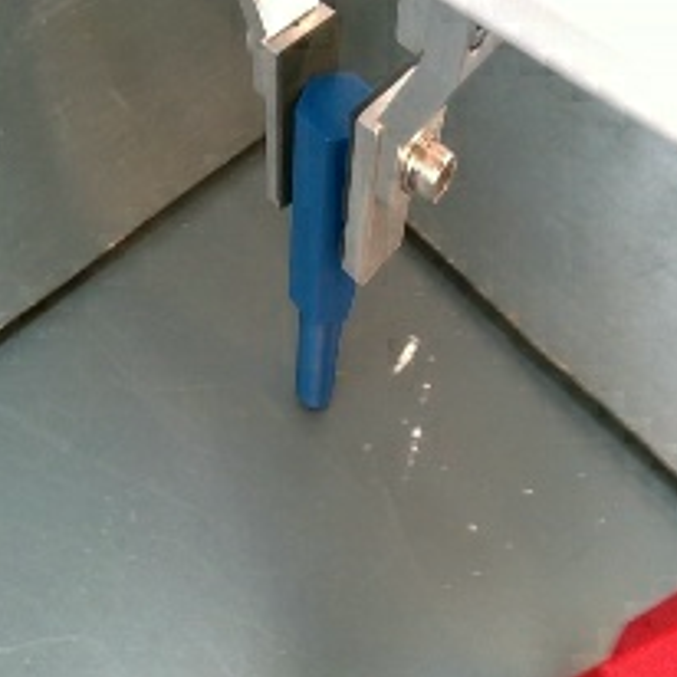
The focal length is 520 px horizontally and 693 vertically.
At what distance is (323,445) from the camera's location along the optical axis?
0.202m

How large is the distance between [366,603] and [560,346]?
11.1 centimetres

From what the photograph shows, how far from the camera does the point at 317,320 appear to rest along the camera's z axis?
0.564 feet

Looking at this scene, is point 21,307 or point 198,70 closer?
point 21,307

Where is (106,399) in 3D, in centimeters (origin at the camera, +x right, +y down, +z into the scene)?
(-9.3, 1.8, 20.0)

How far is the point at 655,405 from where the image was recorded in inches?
8.01

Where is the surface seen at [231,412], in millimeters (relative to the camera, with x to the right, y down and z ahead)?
(-43, 22, 204)

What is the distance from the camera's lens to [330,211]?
0.460ft

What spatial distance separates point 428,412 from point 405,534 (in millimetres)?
41

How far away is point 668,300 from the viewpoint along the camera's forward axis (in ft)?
0.666

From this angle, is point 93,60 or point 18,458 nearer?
point 18,458

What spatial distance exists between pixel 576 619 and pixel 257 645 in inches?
4.25

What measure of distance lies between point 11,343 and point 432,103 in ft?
0.631

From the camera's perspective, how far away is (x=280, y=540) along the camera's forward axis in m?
0.183

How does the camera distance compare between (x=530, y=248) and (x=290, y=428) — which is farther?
(x=530, y=248)

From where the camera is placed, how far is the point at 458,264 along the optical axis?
0.774 ft

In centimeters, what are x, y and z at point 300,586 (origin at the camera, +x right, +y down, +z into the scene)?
(-1.3, 6.3, 17.7)

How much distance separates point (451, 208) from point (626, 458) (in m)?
0.104

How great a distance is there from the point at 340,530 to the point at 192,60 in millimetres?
177

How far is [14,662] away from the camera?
0.513 ft

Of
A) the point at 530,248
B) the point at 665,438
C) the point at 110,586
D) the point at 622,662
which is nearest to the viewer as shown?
the point at 622,662

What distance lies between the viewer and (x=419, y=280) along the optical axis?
0.244 m

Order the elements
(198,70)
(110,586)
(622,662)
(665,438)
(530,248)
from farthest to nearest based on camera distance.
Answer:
(198,70), (530,248), (665,438), (110,586), (622,662)
